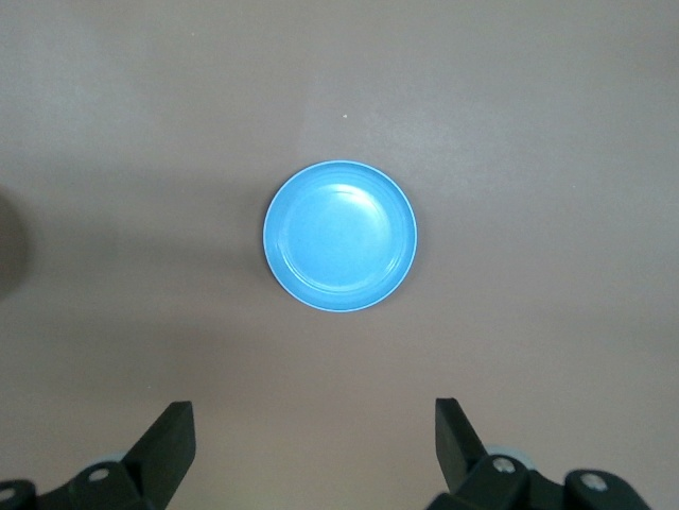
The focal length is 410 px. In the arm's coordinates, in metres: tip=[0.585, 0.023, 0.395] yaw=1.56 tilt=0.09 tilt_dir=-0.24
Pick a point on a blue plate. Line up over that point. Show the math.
Blue plate: pixel (341, 228)
Spot straight below the gripper: (336, 243)
Error right in the image ~ 0.007 m
Error up in the image ~ 0.018 m
Image right, in the arm's axes = (cos(yaw), sin(yaw)) = (cos(1.56), sin(1.56)) = (0.011, 1.000)
Image up, in the arm's axes = (-sin(yaw), cos(yaw)) = (-1.000, 0.011)
Move = error right * image right + error up * image up = 0.007 * (0.011, 1.000) + 0.018 * (-1.000, 0.011) = (-0.018, 0.007) m
Goal = tip + move = (0.585, 0.023) + (-0.018, 0.007) = (0.567, 0.030) m
Length of the move = sqrt((-0.018)**2 + 0.007**2) = 0.019 m
Already lined up (within 0.02 m)? 0.019 < 0.02, so yes
